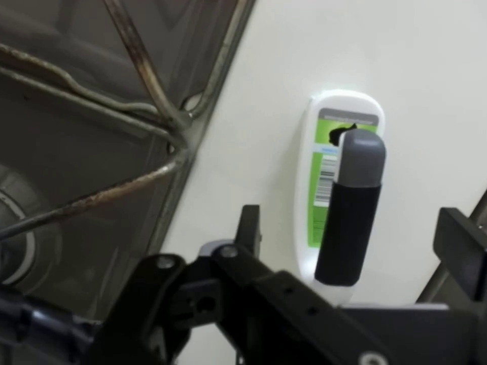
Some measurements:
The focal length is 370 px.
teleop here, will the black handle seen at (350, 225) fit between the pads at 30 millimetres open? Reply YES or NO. YES
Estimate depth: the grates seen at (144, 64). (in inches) The depth is 6.1 inches.
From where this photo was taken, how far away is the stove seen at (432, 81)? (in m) 0.201 metres from the camera.
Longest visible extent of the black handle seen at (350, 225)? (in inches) I'd put the black handle seen at (350, 225) at 2.6 inches.
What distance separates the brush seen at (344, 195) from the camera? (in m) Looks like 0.148 metres.
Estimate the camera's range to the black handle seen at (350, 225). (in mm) 150 millimetres.
